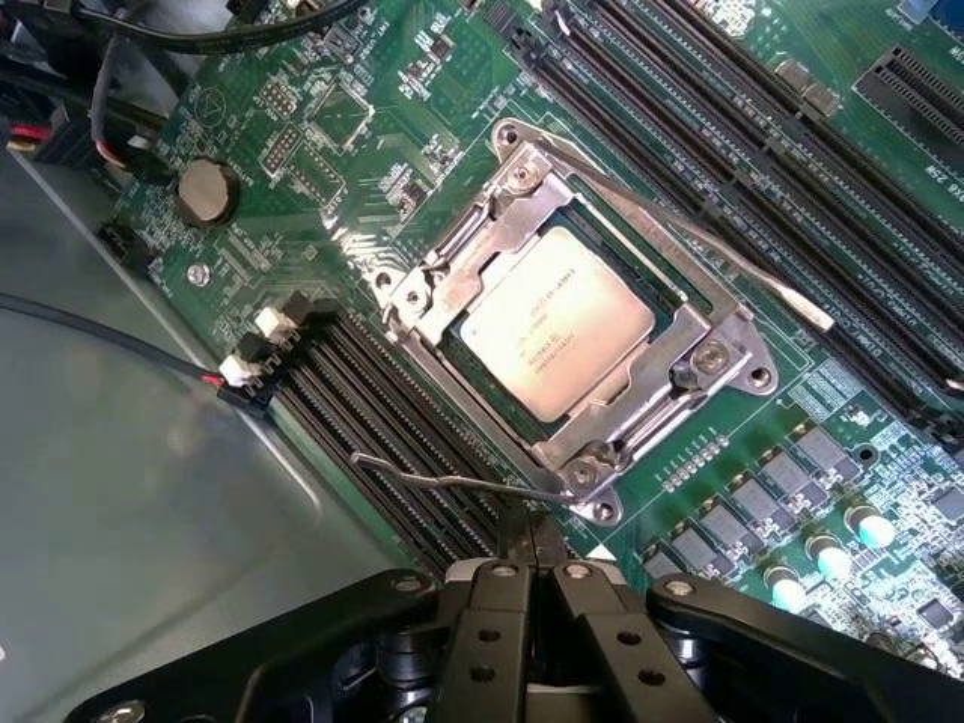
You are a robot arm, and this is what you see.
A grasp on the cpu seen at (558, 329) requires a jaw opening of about 4.3 cm.
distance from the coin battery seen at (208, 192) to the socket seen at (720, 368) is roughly 16.6 cm
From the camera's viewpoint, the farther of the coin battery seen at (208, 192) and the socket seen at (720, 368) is the coin battery.
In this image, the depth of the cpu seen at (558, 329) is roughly 16.1 cm.
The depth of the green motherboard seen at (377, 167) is 17.9 cm.
